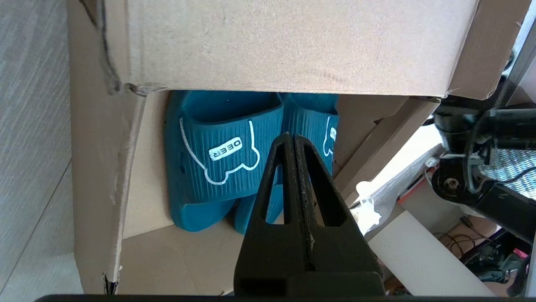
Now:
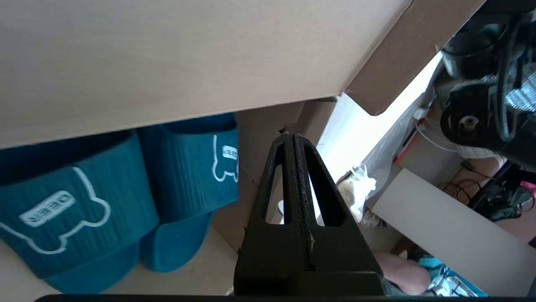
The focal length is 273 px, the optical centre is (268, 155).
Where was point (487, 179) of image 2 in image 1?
[482, 239]
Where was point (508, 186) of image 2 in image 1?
[502, 250]
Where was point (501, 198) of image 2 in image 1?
[493, 260]
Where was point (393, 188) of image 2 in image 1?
[392, 226]
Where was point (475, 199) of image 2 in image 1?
[467, 256]
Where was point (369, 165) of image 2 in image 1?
[375, 200]
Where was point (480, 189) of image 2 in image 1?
[474, 247]
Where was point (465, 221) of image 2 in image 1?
[455, 274]
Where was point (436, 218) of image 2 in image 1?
[427, 264]
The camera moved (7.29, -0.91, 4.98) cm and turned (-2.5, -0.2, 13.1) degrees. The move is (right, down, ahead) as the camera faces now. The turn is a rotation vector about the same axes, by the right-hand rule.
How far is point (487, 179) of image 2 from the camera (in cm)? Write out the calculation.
Match in image 1: (482, 239)
Lens distortion: small
With the camera's turn undone = (482, 239) rotated by (2.5, 0.2, -13.1) degrees = (494, 176)
Shift in x = 494 - 487 = 7 px, too small to triangulate
Depth by eye ~ 125.2 cm
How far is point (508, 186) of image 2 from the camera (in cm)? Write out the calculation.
Match in image 1: (502, 250)
Lens distortion: small
With the camera's turn undone = (502, 250) rotated by (2.5, 0.2, -13.1) degrees = (515, 182)
Shift in x = 515 - 508 = 7 px, too small to triangulate
Depth by eye ~ 126.7 cm
